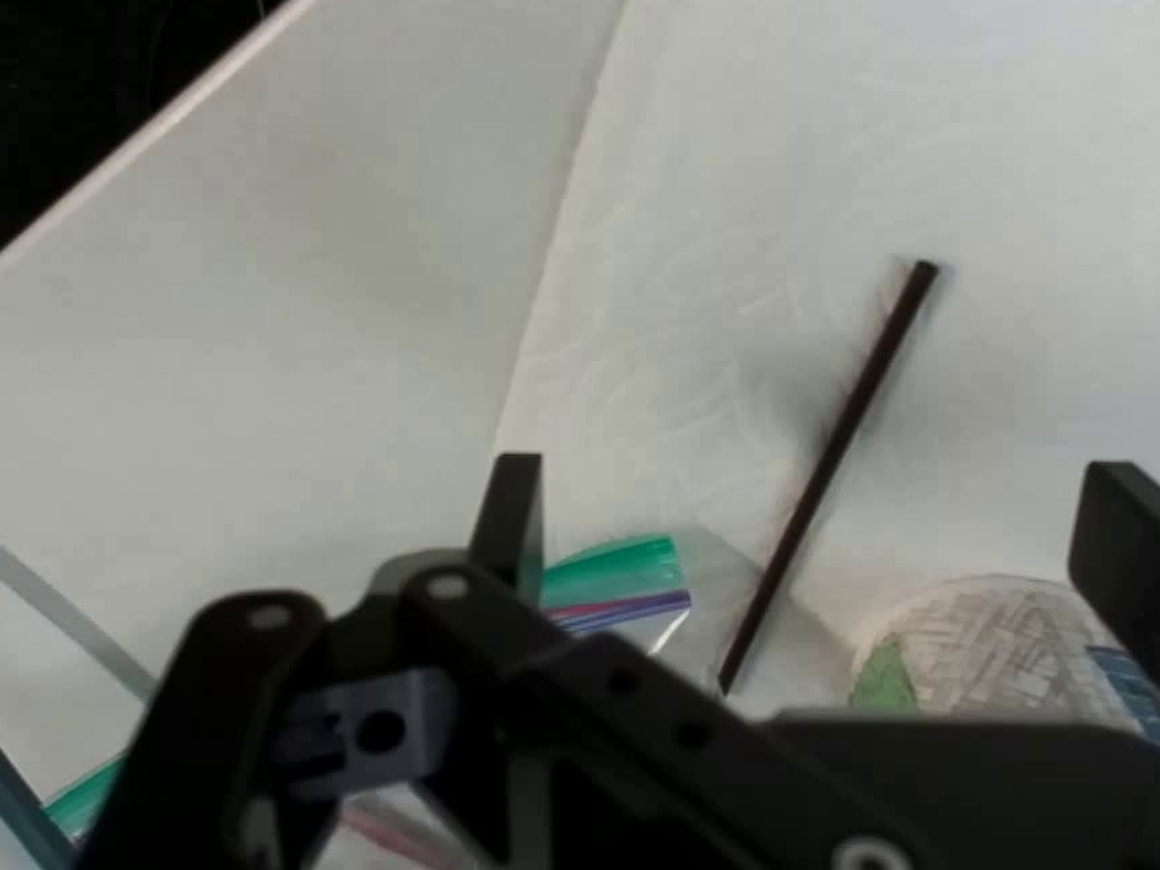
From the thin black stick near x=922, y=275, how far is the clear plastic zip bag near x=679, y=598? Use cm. 8.9
